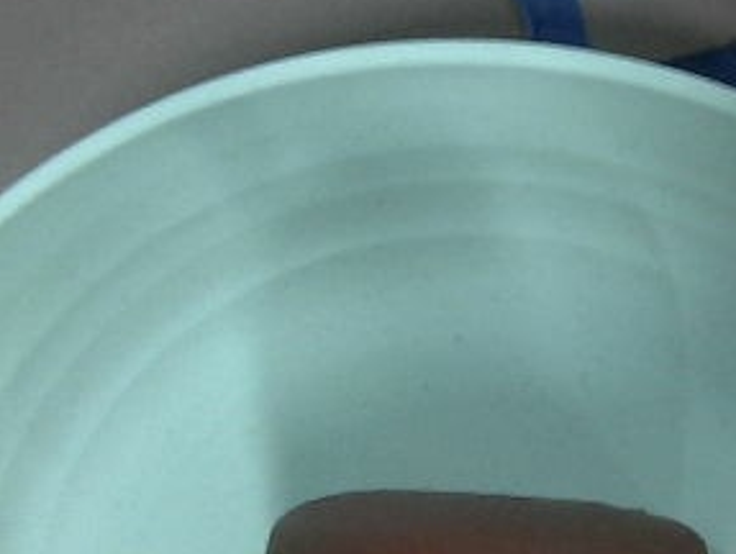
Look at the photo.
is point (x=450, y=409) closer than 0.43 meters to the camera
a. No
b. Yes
b. Yes
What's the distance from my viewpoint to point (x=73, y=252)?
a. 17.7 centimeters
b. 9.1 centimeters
a. 17.7 centimeters
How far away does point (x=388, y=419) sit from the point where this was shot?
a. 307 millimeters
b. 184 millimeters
b. 184 millimeters
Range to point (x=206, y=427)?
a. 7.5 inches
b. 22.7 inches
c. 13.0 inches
a. 7.5 inches
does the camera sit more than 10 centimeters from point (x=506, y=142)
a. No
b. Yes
b. Yes
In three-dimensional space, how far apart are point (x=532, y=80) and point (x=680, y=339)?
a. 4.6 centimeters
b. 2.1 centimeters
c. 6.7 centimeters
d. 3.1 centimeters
a. 4.6 centimeters
